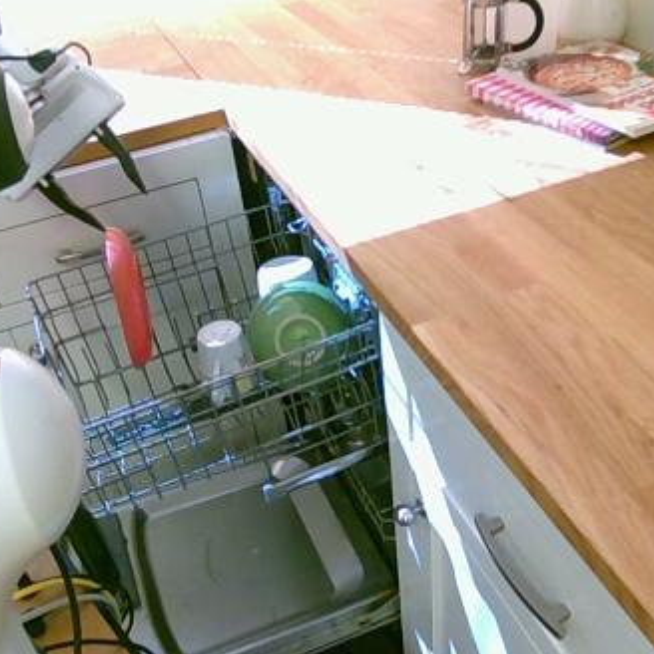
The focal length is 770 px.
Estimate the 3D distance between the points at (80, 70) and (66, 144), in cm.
9.2
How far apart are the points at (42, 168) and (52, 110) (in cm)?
7.3
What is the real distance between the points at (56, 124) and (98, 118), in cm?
5.3
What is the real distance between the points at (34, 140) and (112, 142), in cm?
9.5
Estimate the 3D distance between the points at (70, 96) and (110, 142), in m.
0.07
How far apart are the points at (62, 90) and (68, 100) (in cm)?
1.3
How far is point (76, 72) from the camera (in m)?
0.95
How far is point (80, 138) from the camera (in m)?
0.97
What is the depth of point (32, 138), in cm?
97.4
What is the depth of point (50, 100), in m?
0.96
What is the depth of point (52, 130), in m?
0.97
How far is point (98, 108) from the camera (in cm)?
96.8
